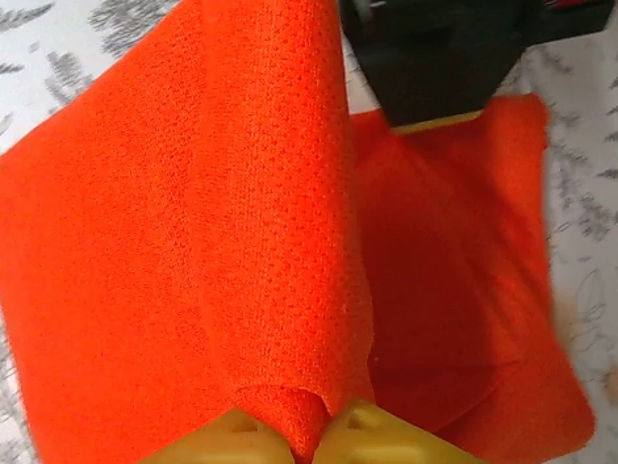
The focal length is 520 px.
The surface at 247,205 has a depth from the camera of 3.1 in.
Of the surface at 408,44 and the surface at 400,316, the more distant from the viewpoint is the surface at 400,316.
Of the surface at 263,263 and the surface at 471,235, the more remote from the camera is the surface at 471,235.
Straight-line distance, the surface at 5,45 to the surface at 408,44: 6.2 in.
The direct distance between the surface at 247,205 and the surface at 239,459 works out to 1.4 in.
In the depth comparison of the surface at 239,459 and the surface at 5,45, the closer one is the surface at 239,459.
